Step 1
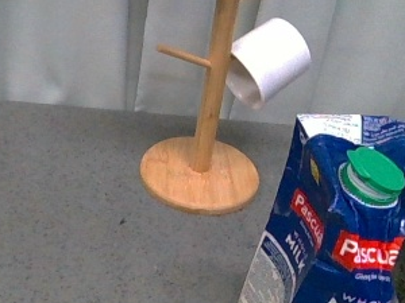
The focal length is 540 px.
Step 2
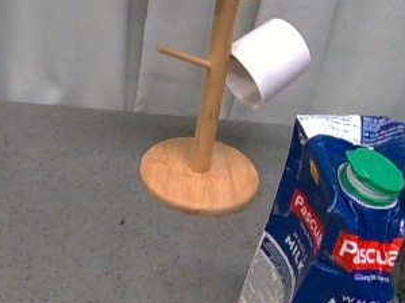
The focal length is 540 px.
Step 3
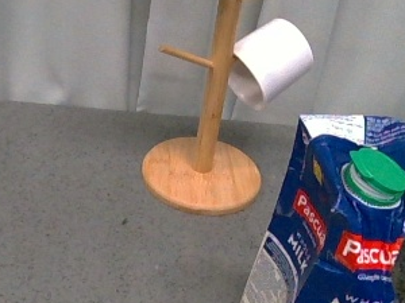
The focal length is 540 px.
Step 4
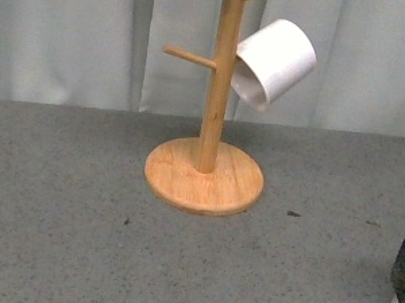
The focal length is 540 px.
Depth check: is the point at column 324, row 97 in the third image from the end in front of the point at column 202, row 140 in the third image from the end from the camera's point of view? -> no
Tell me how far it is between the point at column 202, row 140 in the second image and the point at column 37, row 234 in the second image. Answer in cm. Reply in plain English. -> About 19.8 cm, straight-line.
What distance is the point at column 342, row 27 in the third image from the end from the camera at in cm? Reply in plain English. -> Looks like 67.6 cm.
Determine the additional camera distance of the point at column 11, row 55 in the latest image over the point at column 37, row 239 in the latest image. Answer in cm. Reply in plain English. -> The gap is 18.7 cm.
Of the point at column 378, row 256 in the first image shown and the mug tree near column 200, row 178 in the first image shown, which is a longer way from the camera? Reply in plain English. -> The mug tree near column 200, row 178 in the first image shown is more distant.
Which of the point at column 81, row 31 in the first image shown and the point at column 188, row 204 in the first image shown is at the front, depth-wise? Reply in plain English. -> That's the point at column 188, row 204 in the first image shown.
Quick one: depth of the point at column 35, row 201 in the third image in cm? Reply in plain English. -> The depth is 53.1 cm.
